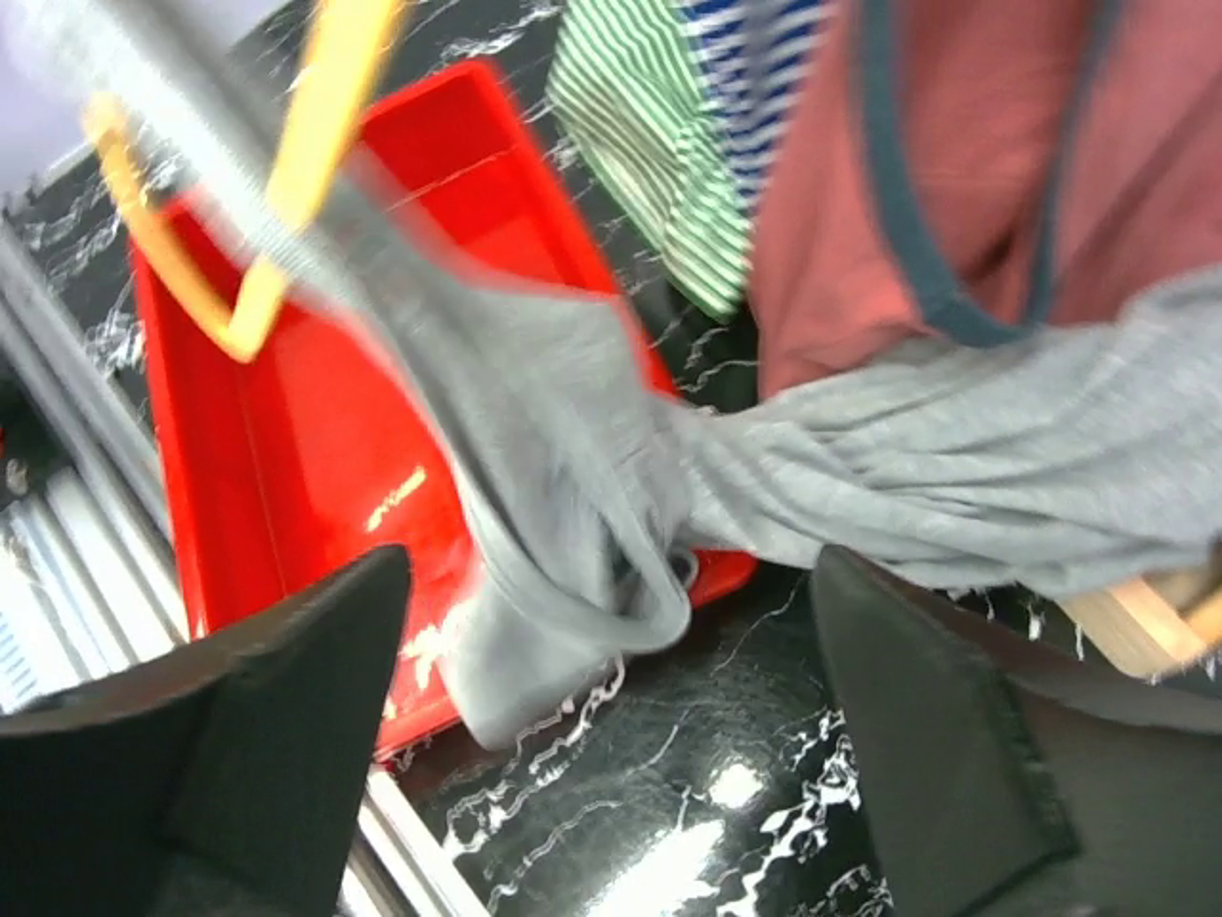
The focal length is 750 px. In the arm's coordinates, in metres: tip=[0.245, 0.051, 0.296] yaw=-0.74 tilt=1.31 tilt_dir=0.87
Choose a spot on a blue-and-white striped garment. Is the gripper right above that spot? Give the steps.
Blue-and-white striped garment: at (753, 46)
Where the gripper would land: (692, 725)
Error right in the picture ≈ 0.045 m
Error up in the picture ≈ 0.203 m
Picture right, in the arm's axes = (cos(yaw), sin(yaw)) = (cos(-0.74), sin(-0.74)) = (0.738, -0.674)
Picture up, in the arm's axes = (-sin(yaw), cos(yaw)) = (0.674, 0.738)
Move = error right × picture right + error up × picture up = 0.045 × (0.738, -0.674) + 0.203 × (0.674, 0.738) = (0.170, 0.119) m
Goal = tip + move = (0.245, 0.051) + (0.170, 0.119) = (0.415, 0.170) m
Distance to move = √(0.170² + 0.119²) = 0.208 m
Lined up (within 0.02 m)? 0.208 ≥ 0.02, so no
